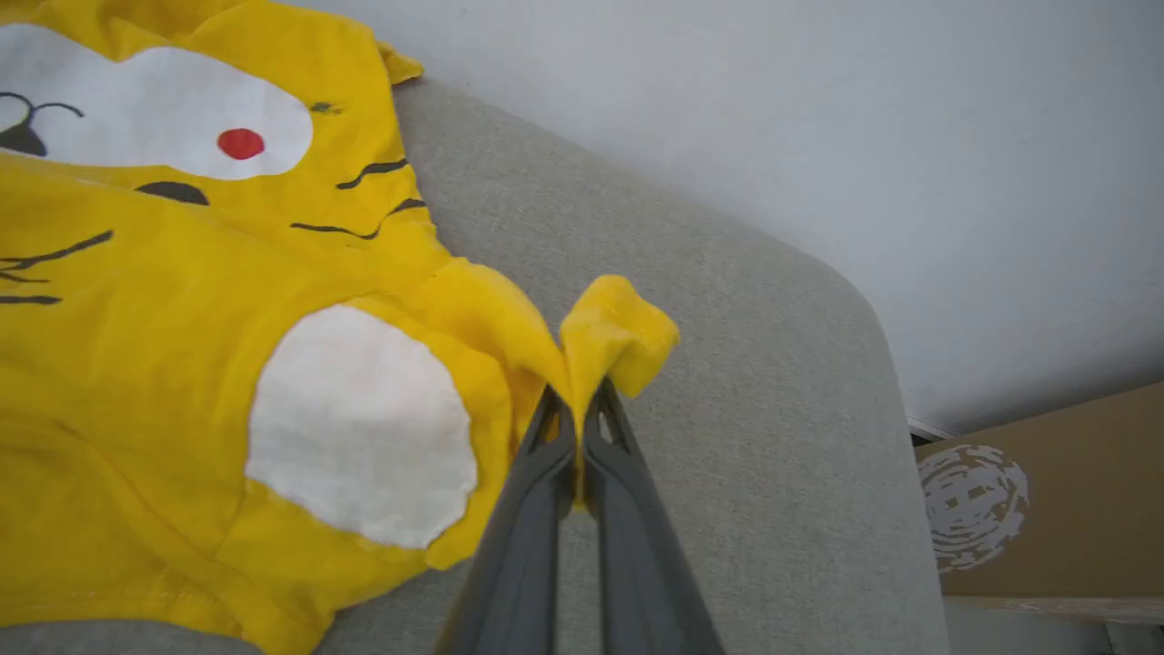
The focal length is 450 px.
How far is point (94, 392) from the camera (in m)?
0.116
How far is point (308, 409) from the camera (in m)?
0.117
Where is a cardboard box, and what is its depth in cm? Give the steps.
Pixel: (1073, 472)
Edge pixels: (1039, 416), (1039, 611)
Span in the image = 611 - 416 = 195 px
Actual span ~ 26.6 cm
Depth = focal length * actual span / span in the image = 450 * 26.6 / 195 = 61.4 cm
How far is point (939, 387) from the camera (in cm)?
69.1
